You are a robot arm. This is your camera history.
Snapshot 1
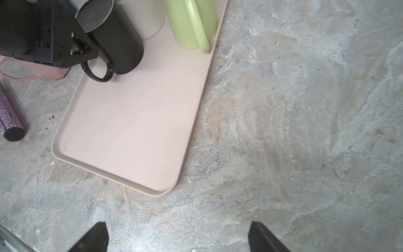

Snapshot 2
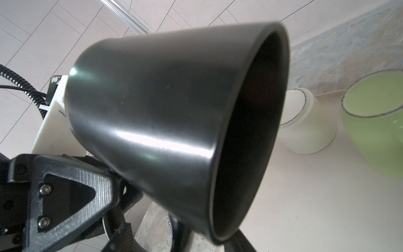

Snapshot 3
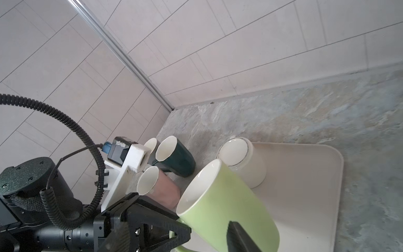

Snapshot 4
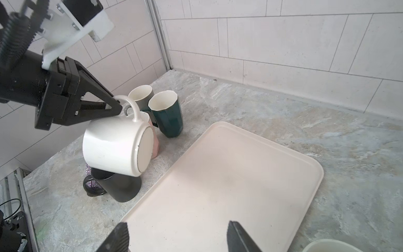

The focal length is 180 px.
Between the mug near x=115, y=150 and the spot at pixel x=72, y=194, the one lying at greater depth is the spot at pixel x=72, y=194.
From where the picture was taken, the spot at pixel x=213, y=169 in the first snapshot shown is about 246 mm away.
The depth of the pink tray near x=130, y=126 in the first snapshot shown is 293 mm.
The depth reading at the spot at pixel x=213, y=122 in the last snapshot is 522 mm.
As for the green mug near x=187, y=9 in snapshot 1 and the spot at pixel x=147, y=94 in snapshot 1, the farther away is the spot at pixel x=147, y=94 in snapshot 1.
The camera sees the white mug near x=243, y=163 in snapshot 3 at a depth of 366 mm.
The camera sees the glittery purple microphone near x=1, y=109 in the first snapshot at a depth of 335 mm.
